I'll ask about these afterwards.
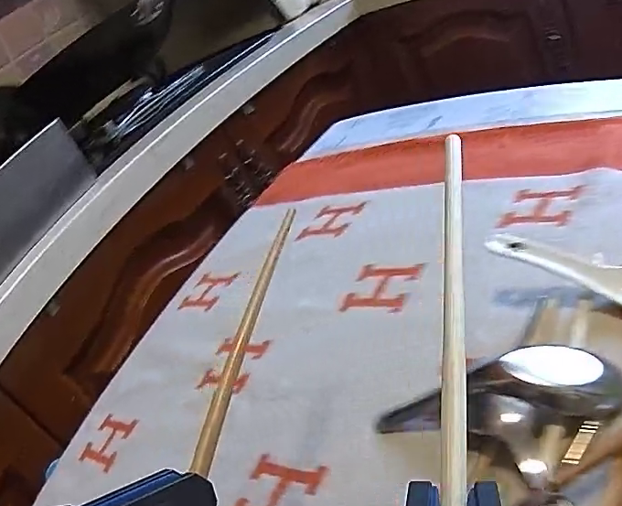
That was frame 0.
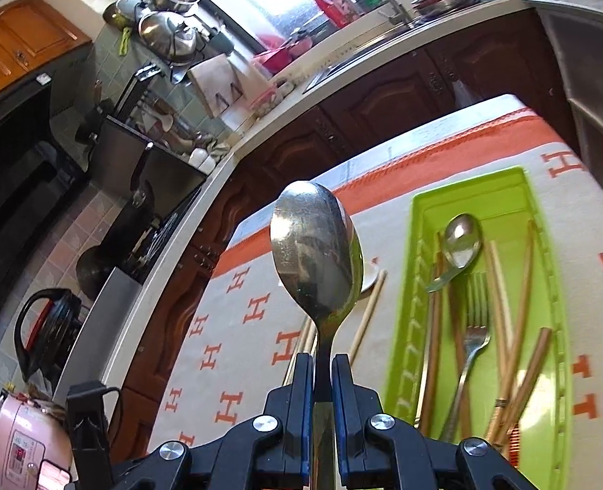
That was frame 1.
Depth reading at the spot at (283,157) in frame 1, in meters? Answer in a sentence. Seen from the camera, the spot at (283,157) in frame 1 lies at a depth of 1.017m.
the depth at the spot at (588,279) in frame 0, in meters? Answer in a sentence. The spot at (588,279) in frame 0 lies at roughly 0.254m from the camera.
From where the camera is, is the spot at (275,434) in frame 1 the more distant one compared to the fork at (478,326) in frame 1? no
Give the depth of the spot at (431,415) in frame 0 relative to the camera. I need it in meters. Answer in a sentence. Looking through the camera, the spot at (431,415) in frame 0 is about 0.247m away.
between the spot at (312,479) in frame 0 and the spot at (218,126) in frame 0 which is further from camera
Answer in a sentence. Out of the spot at (312,479) in frame 0 and the spot at (218,126) in frame 0, the one further from the camera is the spot at (218,126) in frame 0.
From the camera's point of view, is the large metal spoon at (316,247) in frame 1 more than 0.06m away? yes
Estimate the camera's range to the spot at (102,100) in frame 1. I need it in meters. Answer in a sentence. The camera sees the spot at (102,100) in frame 1 at a depth of 0.962m.
